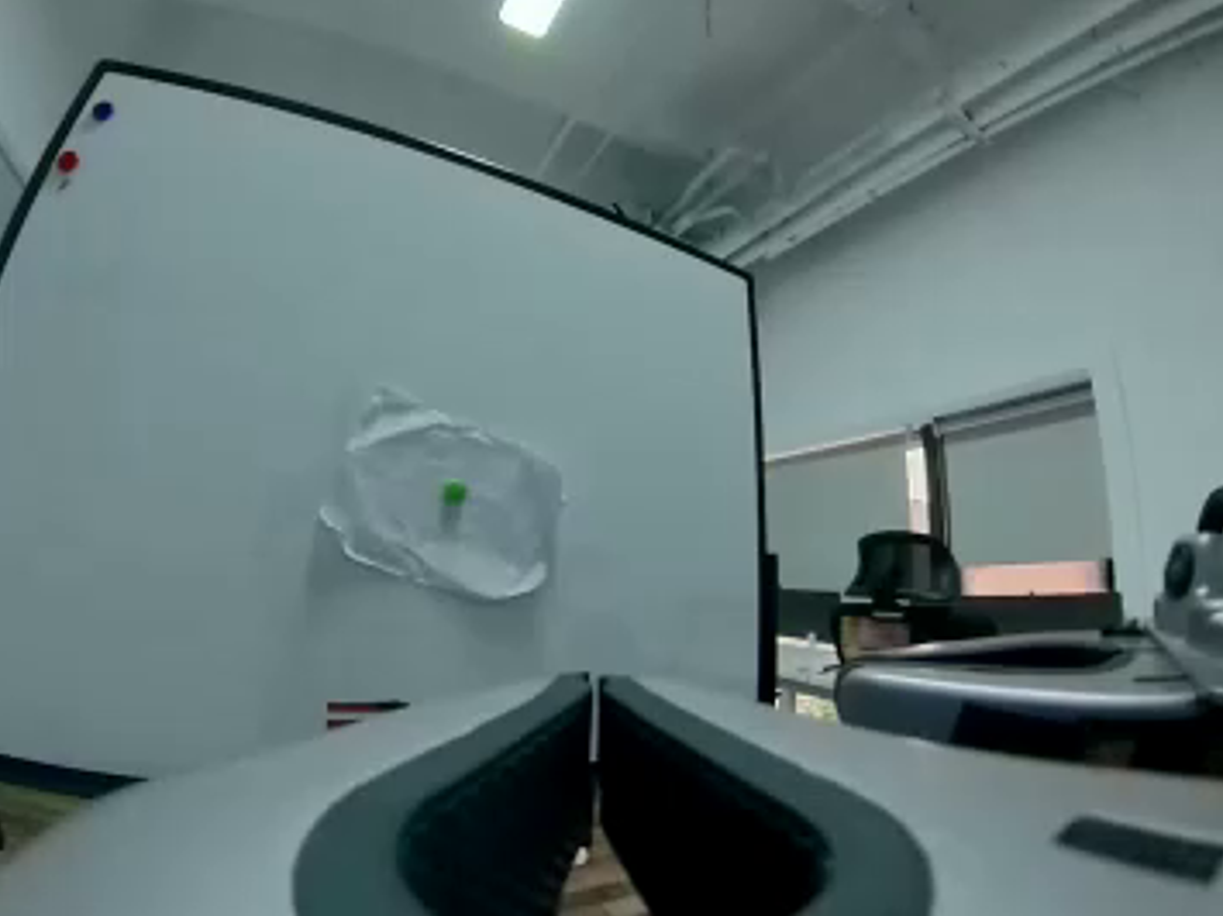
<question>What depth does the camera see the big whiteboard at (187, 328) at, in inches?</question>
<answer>I'd say 20.3 inches.</answer>
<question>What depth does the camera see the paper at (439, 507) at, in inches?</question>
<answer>I'd say 24.8 inches.</answer>
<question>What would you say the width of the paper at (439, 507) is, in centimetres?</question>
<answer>Best guess: 28.5 centimetres.</answer>
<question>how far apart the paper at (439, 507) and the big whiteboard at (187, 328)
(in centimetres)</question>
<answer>My estimate is 37.4 centimetres.</answer>
